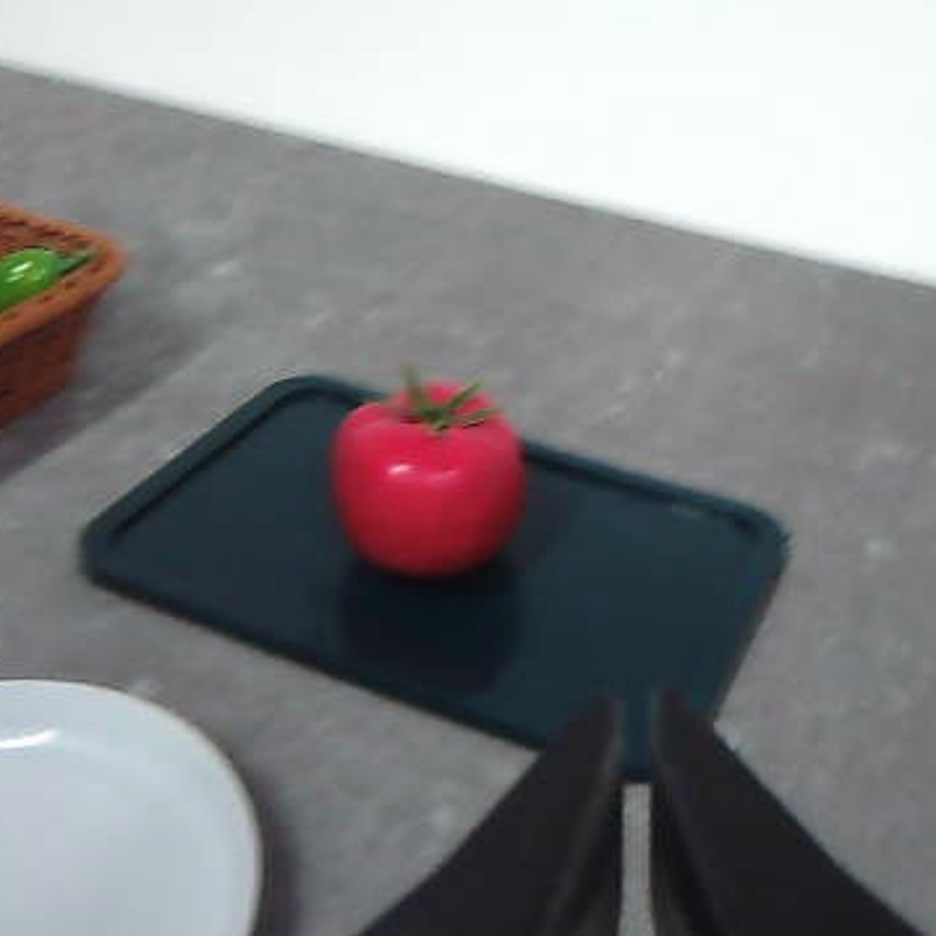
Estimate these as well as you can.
In terms of the image's left and right, which way does the tray at pixel (610, 581) go to reach the tomato at pixel (430, 479)?
left
Do you think the tomato at pixel (430, 479) is too wide for the gripper fingers if they open to 0.1 metres? Answer yes or no.
No.
